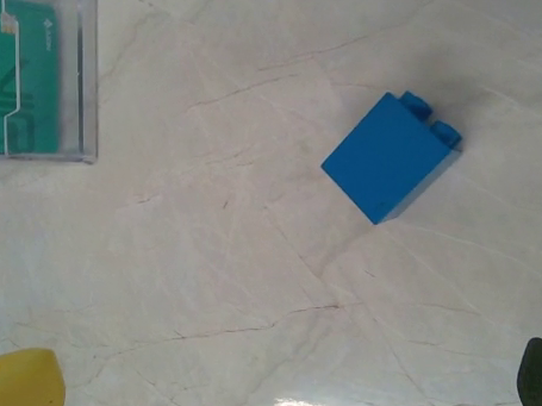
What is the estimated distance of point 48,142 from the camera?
292mm

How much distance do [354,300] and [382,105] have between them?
91 mm

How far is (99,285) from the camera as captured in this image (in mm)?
295

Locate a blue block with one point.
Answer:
(390, 157)

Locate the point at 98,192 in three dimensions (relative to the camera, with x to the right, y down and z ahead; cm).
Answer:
(-10.6, -0.7, 29.1)

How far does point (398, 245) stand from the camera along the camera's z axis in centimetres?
20.0

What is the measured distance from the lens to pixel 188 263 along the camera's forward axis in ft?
0.847

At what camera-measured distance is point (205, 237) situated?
0.825ft

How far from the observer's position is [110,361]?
29.5cm

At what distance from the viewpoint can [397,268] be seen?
0.201 m

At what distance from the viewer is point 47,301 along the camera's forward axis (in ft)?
1.057

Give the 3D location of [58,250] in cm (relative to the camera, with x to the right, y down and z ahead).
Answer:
(-14.0, 3.1, 31.2)

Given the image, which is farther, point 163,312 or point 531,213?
point 163,312

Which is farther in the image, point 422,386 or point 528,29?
point 422,386

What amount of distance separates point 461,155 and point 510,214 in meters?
0.030

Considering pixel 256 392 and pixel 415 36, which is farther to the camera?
pixel 256 392

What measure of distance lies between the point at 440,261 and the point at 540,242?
38 mm
